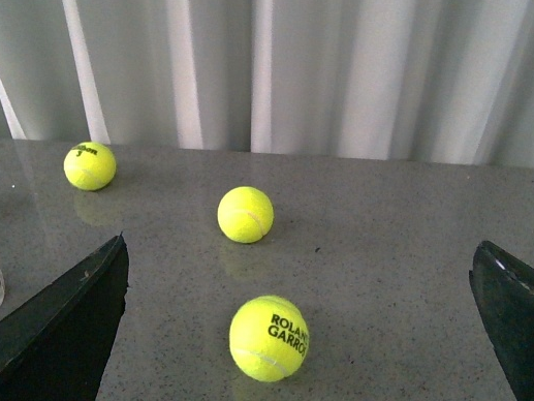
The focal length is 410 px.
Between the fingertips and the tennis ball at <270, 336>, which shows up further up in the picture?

The fingertips.

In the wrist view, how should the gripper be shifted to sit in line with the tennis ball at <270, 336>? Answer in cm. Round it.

0cm left, then 21cm down.

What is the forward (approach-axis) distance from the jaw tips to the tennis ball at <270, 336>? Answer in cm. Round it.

Around 13cm.

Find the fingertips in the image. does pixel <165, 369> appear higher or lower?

Lower.

